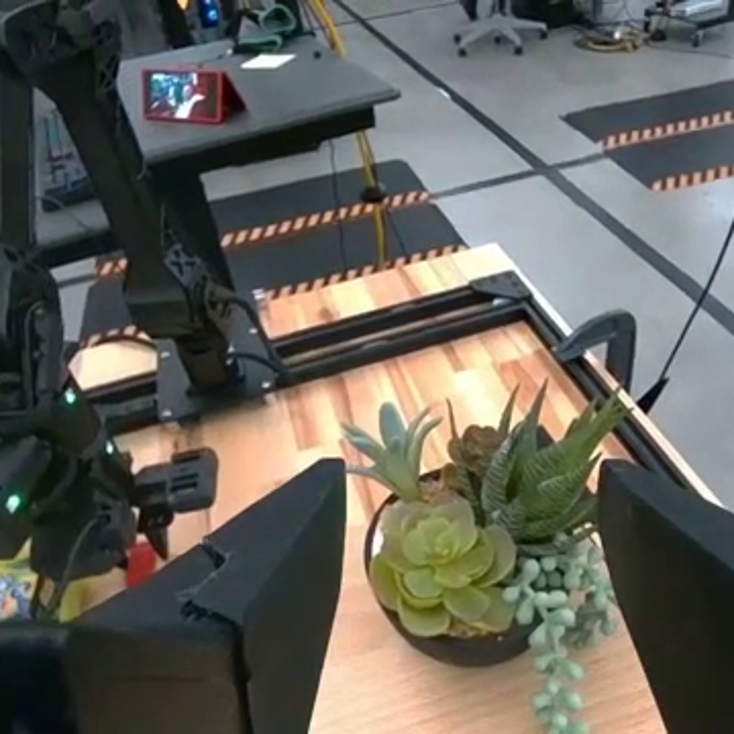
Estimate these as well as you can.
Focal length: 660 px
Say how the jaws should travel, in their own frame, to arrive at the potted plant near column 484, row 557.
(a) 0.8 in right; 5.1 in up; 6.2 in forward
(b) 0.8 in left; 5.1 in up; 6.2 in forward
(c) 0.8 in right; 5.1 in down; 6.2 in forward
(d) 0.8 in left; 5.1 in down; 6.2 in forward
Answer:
(c)
